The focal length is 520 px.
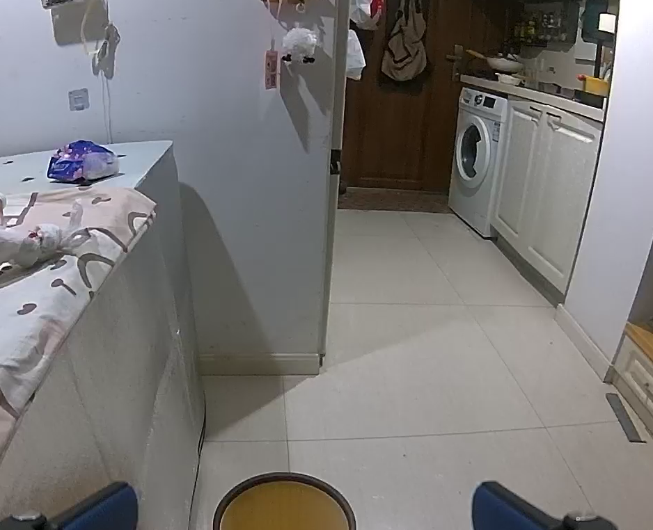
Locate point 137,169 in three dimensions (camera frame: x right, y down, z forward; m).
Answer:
(-0.368, -0.199, 0.972)

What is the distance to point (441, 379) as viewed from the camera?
163.6 centimetres

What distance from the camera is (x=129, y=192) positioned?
77.2cm

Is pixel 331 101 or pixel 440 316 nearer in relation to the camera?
pixel 331 101

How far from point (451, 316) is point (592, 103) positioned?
1.07m

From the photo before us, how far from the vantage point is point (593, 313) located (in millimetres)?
1807

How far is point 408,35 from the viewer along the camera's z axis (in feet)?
10.28

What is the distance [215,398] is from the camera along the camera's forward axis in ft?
4.84

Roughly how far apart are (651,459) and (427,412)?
2.479 ft

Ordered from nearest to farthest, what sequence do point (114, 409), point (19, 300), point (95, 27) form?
point (19, 300) < point (114, 409) < point (95, 27)

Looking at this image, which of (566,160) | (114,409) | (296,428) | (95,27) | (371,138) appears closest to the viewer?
(114,409)

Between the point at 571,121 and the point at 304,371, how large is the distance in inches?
58.94

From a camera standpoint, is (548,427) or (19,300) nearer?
(19,300)

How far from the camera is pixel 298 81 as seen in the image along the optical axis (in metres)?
1.27

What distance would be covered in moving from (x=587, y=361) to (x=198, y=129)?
1.58 m

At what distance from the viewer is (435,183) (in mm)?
3549

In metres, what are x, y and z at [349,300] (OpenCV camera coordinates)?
(0.095, 0.142, 2.113)

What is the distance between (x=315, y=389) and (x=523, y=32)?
2.84 m

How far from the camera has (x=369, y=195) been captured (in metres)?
3.45

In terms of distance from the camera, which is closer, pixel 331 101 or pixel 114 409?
pixel 114 409

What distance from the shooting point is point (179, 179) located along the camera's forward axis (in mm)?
1339

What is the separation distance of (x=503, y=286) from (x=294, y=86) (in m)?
1.52

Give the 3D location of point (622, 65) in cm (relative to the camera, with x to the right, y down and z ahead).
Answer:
(105.8, -77.6, 157.5)
